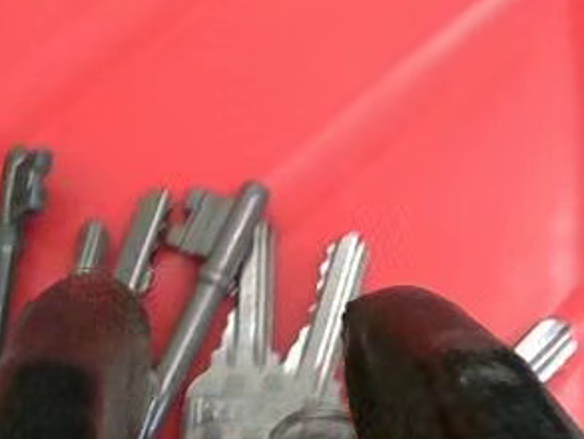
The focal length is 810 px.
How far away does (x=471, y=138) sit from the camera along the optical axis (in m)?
0.143

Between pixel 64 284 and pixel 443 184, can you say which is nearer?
pixel 64 284

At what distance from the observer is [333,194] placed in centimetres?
13.8

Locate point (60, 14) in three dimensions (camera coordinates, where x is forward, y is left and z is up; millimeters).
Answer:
(151, 43, 38)

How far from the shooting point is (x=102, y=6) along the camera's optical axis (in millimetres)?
152

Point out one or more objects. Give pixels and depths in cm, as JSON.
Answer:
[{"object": "keys", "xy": [242, 402], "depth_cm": 11.7}]

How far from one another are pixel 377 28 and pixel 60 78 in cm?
5.8

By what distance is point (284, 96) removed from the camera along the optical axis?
145 mm

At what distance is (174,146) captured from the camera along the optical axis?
0.140 meters

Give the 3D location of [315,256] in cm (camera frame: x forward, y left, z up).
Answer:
(13.2, -0.4, -0.6)

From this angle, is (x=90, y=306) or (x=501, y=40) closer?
(x=90, y=306)

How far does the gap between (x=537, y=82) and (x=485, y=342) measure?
0.273 feet

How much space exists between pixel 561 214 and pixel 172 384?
0.071 metres

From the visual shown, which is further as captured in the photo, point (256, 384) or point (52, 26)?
point (52, 26)

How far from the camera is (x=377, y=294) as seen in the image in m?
0.096

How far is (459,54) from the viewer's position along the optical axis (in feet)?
0.489

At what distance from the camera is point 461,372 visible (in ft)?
0.231

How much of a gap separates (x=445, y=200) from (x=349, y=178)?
0.016 metres
